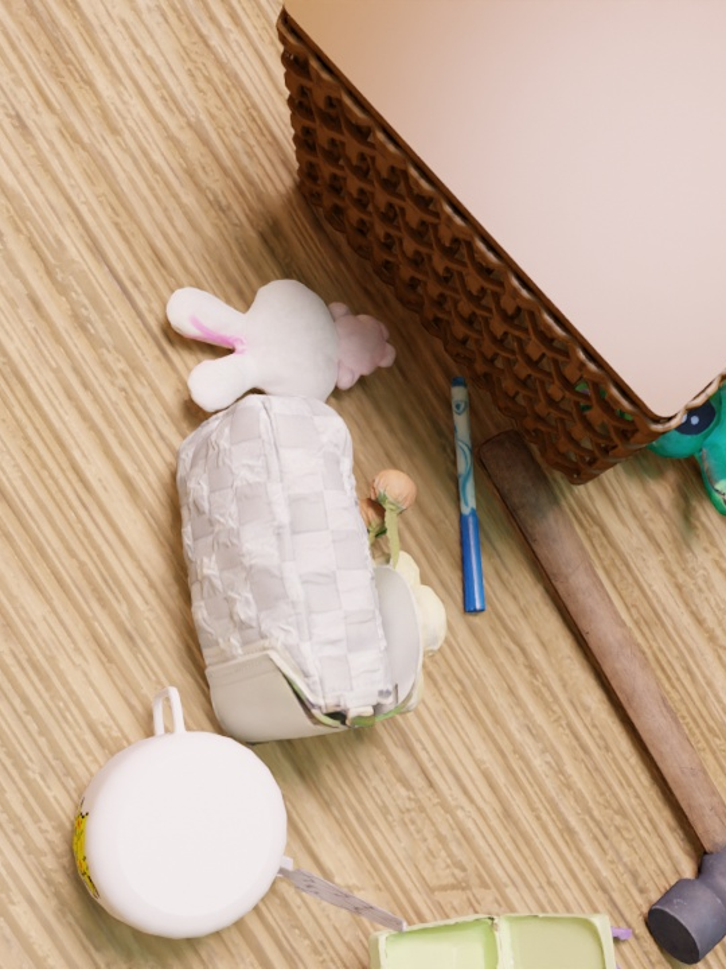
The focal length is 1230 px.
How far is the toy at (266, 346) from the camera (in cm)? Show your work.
Edges: (188, 376), (394, 356)
Real size ≈ 11.5 cm
Size in the image = sqrt((394 - 188)^2 + (376 - 356)^2) = 207 px
Depth = focal length * real size / size in the image = 1230 * 11.5 / 207 = 68.3 cm
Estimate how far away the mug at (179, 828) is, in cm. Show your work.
Edges: (247, 747), (111, 917)
Real size ≈ 10.4 cm
Size in the image = sqrt((247 - 111)^2 + (917 - 747)^2) = 218 px
Depth = focal length * real size / size in the image = 1230 * 10.4 / 218 = 58.7 cm
